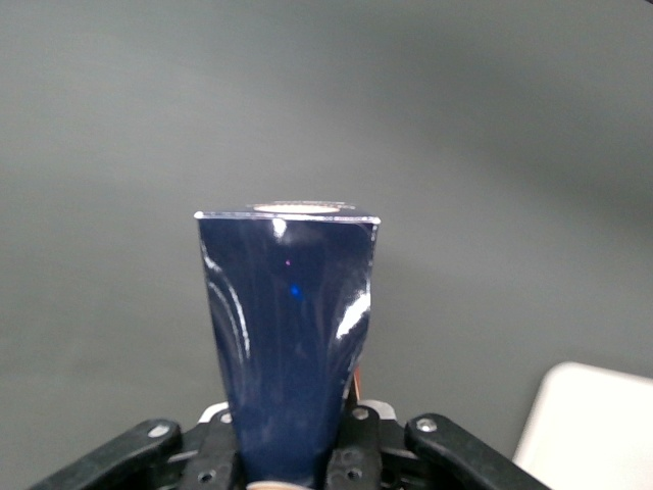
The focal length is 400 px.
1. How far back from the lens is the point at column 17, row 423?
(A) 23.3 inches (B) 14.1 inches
(B) 14.1 inches
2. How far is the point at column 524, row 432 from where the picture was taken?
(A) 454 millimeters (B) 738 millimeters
(A) 454 millimeters
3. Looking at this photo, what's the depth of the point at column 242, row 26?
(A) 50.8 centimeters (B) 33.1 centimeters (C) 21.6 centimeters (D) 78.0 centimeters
(B) 33.1 centimeters
